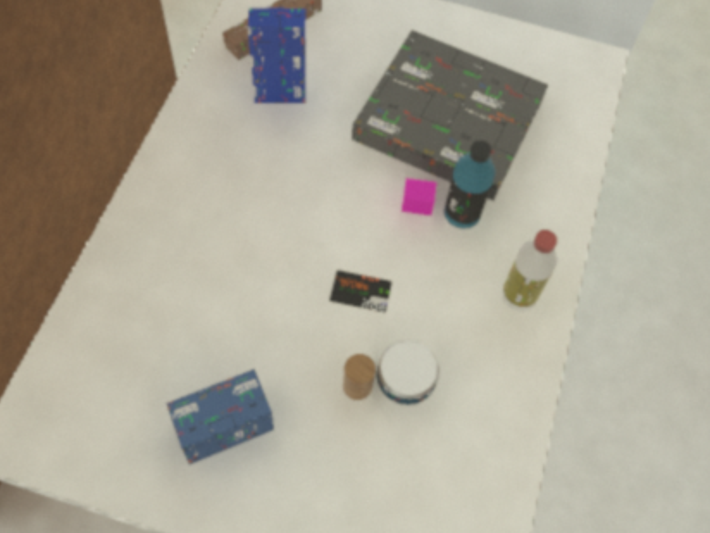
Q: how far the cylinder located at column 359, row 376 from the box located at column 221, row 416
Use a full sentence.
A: The cylinder located at column 359, row 376 and the box located at column 221, row 416 are 0.18 metres apart.
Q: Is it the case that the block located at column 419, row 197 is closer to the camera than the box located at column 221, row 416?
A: no
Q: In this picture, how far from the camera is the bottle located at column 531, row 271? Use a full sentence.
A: The bottle located at column 531, row 271 lies at roughly 1.16 metres from the camera.
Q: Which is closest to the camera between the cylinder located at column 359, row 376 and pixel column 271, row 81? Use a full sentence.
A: Between the cylinder located at column 359, row 376 and pixel column 271, row 81, the one closer to the camera is the cylinder located at column 359, row 376.
